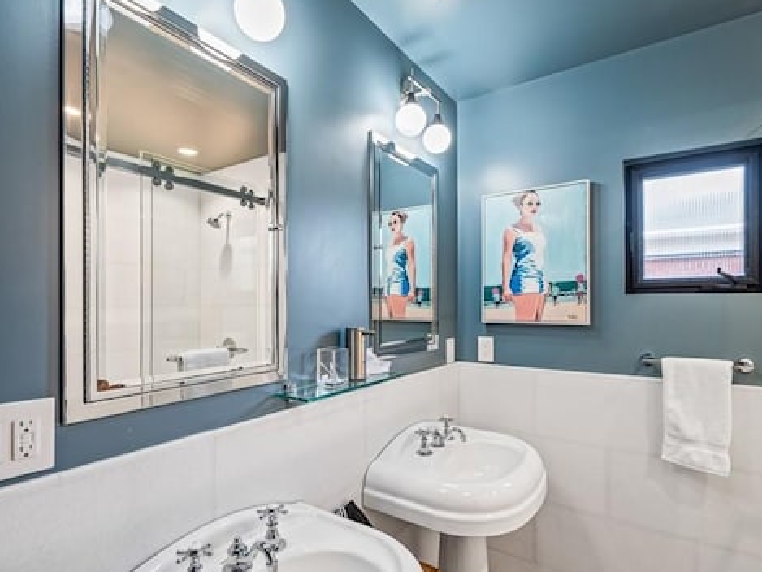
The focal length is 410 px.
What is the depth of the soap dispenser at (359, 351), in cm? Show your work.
Endpoints: (359, 327), (359, 381)
Real span ≈ 18.0 cm
Apparent span = 381 - 327 = 54 px
Depth = focal length × real span / apparent span = 410 × 18.0 / 54 = 136.7 cm
